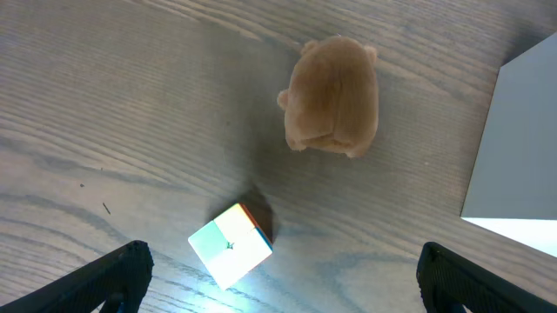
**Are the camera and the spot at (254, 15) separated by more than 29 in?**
no

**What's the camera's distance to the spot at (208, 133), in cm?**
around 29.5 cm

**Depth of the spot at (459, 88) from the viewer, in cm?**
around 31.6 cm

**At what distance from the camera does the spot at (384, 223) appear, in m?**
around 0.283 m

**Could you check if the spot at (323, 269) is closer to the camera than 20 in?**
yes

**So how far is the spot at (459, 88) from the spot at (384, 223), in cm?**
around 17.7 cm

